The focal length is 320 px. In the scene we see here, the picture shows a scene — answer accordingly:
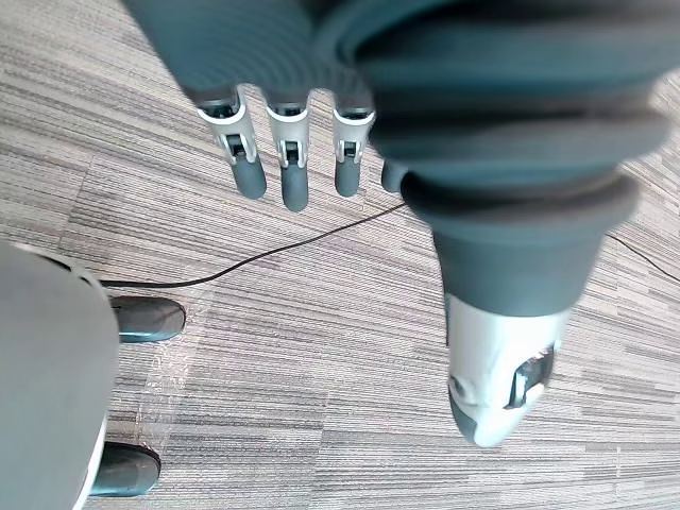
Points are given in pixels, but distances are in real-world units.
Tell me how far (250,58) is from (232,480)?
0.653 metres

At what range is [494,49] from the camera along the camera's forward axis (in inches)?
2.71

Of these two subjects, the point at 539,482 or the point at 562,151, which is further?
the point at 539,482

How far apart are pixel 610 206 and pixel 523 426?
0.924 m

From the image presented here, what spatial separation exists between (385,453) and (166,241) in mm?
589

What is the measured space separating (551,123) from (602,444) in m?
1.238

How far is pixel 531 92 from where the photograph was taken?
0.075 meters

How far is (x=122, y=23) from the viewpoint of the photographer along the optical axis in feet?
1.823

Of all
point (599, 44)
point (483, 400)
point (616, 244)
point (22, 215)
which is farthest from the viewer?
point (616, 244)

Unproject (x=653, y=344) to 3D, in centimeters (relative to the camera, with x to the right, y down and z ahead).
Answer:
(106.3, 28.3, 109.9)

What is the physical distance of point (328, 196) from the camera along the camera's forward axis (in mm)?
680

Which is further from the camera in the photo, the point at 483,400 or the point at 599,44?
the point at 483,400

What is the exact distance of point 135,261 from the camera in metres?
0.526

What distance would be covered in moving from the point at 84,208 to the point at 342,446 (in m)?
0.613

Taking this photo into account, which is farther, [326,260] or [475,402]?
[326,260]

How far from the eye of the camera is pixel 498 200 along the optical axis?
3.62 inches

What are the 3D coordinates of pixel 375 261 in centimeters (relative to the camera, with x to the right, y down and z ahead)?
(6.3, -0.3, 70.6)

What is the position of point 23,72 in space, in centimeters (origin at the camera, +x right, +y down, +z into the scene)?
(-50.2, -29.6, 49.2)

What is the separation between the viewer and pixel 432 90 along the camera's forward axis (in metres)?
0.076

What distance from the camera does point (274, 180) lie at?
63.4 cm

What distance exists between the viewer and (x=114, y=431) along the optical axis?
0.490m

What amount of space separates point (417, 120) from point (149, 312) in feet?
1.839

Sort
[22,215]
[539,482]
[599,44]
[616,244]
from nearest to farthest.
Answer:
1. [599,44]
2. [22,215]
3. [539,482]
4. [616,244]
